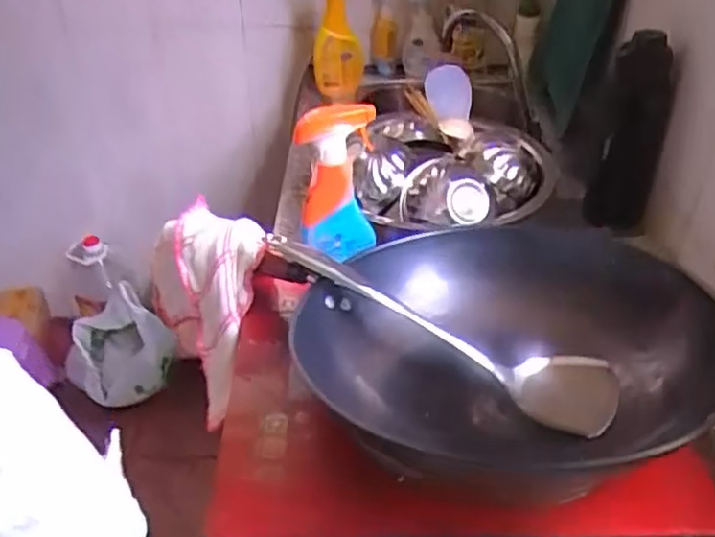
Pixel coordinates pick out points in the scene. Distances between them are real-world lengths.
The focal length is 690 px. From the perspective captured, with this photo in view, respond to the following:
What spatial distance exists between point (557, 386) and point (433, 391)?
0.114 m

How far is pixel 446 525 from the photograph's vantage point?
554 millimetres

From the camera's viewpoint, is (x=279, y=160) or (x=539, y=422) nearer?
(x=539, y=422)

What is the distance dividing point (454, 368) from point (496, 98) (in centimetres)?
105.1

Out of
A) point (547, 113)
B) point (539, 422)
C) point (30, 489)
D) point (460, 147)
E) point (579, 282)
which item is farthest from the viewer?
point (547, 113)

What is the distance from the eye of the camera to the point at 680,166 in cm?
119.5

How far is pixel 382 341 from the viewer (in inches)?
26.31

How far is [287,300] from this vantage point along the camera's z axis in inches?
29.52

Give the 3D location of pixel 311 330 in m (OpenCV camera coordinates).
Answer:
(-0.044, 0.060, 0.670)

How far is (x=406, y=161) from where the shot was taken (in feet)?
3.215

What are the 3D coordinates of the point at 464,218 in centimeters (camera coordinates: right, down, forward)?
(13.9, -6.5, 89.8)

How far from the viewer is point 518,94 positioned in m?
1.358

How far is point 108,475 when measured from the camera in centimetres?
46.3

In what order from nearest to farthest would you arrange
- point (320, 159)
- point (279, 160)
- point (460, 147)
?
point (320, 159) < point (460, 147) < point (279, 160)

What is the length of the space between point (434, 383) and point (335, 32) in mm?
951

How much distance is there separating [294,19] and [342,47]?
0.403 feet

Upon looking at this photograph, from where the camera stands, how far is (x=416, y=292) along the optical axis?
29.17 inches

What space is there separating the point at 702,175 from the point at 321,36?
0.772m

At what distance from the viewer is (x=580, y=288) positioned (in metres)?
0.691

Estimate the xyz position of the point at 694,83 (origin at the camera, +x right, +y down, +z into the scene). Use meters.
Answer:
(0.505, -0.277, 1.038)

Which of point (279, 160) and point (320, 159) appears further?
point (279, 160)

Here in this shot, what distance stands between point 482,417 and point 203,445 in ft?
3.830
